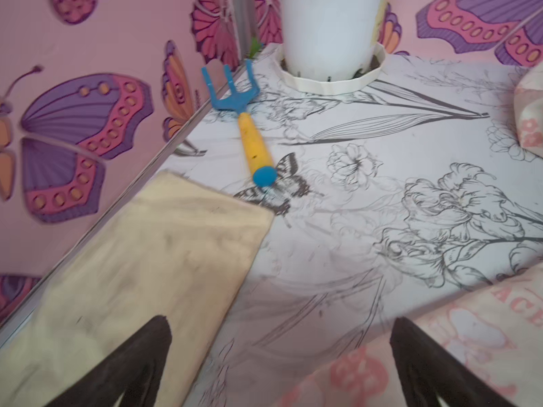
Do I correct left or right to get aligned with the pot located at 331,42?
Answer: right
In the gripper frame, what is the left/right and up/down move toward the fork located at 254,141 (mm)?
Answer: 31 to the left; 30 up
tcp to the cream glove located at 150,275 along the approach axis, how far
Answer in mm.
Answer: 74
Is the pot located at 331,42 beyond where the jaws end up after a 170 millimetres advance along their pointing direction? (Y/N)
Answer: Y
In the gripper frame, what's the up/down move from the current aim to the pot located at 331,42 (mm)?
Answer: 124 up
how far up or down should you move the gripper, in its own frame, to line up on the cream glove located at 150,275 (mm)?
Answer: 43 down
